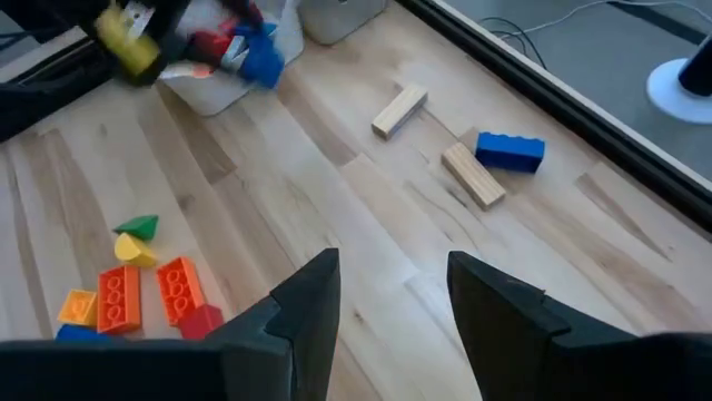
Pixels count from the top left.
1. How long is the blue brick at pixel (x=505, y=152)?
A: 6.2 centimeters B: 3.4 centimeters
A
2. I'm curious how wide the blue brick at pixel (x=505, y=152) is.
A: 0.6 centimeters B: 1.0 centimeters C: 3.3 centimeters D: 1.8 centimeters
C
